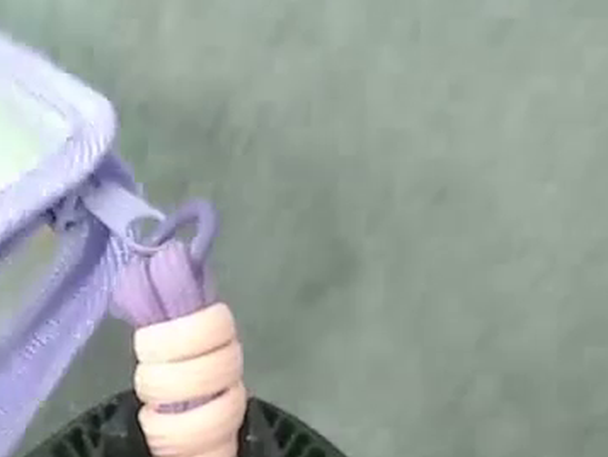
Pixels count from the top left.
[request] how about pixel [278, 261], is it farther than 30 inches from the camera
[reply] No
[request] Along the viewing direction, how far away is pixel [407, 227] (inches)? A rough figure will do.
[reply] 11 inches
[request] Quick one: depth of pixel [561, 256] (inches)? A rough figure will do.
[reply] 11 inches
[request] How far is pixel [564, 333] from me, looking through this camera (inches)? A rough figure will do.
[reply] 11 inches
